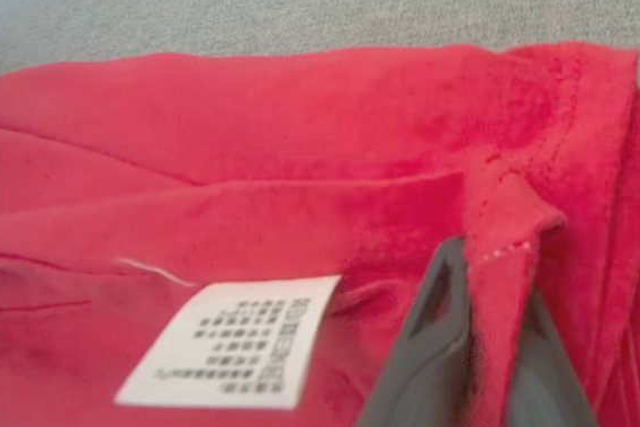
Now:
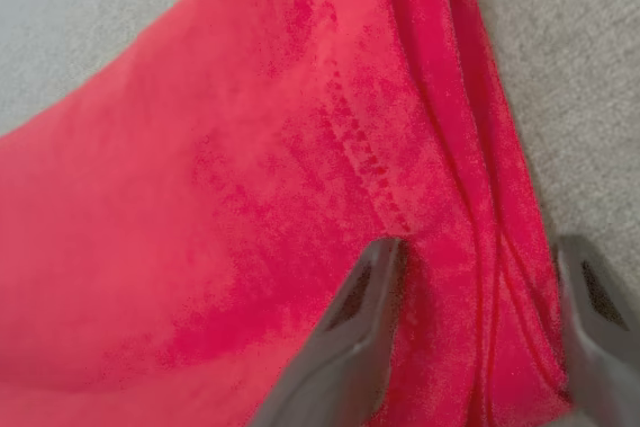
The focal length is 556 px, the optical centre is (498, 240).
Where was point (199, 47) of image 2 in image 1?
[428, 68]
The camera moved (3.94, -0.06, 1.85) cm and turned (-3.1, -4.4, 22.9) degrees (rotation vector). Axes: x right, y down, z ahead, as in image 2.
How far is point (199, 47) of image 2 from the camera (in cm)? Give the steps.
Same point in image 1: (428, 68)
Lens distortion: small
Without the rotation = (428, 68) rotated by (3.1, 4.4, -22.9) degrees = (402, 70)
Shift in x = 402 − 199 = 203 px
Pixels from centre = 402 − 498 = -96 px
Depth = (focal length × move right − pixels from centre × move ahead) ÷ shift = (556 × 3.94 − (-96) × 1.85) ÷ 203 = (2190.64 − (-177.6)) ÷ 203 = 2368.24 ÷ 203 = 11.7 cm
